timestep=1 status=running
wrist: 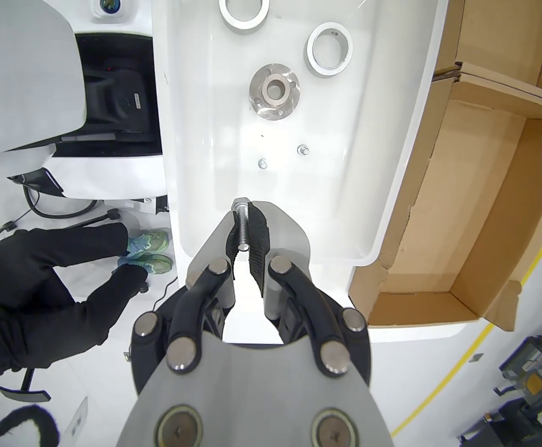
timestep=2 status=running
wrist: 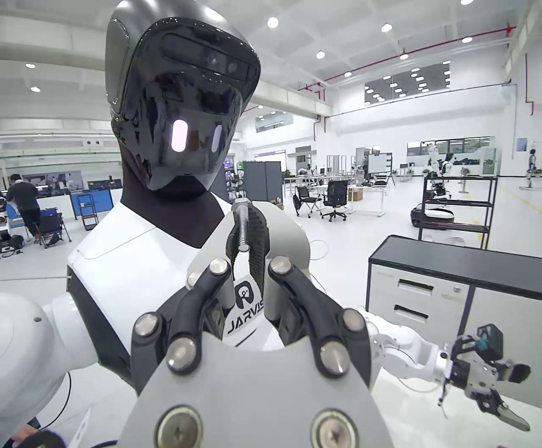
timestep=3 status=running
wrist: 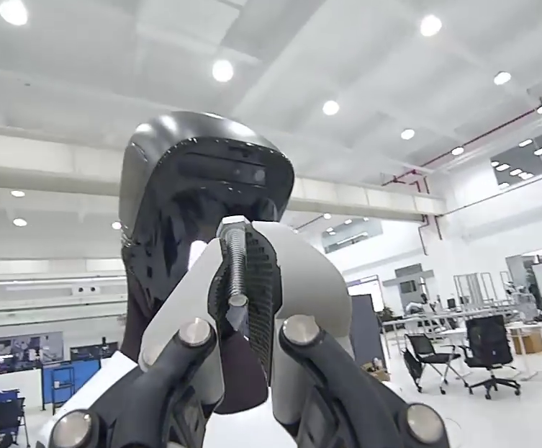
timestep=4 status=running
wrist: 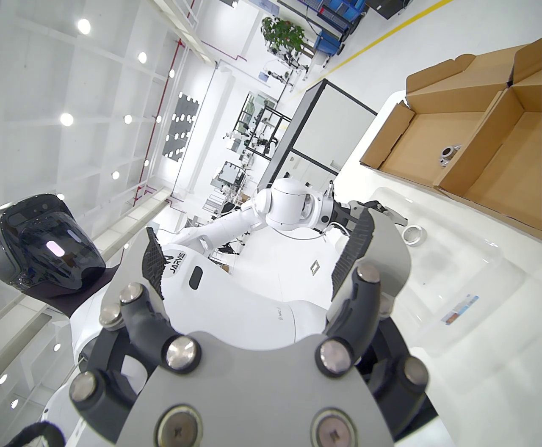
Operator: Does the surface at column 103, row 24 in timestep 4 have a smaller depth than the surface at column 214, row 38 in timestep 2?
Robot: no
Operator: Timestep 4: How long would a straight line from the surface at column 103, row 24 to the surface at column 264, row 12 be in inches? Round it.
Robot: 137 in
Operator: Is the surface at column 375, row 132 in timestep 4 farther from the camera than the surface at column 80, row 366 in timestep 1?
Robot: no
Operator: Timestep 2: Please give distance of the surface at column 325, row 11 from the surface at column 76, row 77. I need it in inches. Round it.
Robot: 183 in
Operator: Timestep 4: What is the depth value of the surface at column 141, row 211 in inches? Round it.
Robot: 225 in
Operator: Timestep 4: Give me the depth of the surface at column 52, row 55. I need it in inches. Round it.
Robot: 97 in
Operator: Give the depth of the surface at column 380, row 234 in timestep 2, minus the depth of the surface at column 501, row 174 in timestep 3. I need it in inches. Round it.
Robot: -87 in
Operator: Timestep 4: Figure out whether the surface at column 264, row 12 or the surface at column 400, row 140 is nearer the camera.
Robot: the surface at column 400, row 140
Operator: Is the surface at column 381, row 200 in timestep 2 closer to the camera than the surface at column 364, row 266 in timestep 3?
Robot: yes
